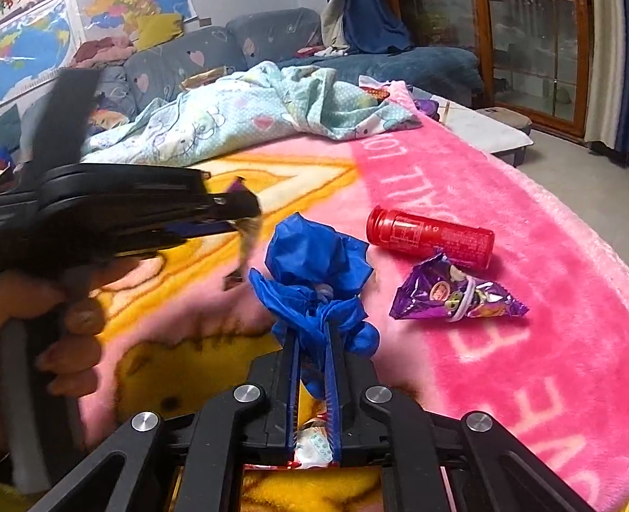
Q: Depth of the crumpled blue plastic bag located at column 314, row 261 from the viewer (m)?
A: It's about 0.134 metres away.
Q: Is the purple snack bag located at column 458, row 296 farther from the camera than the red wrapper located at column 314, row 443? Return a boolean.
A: true
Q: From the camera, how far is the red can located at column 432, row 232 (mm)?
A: I'd estimate 221 millimetres.
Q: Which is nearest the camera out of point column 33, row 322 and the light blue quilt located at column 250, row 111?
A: That would be point column 33, row 322.
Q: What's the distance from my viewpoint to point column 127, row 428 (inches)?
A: Approximately 2.4 inches.
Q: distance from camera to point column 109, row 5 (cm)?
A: That's 165.8 centimetres.
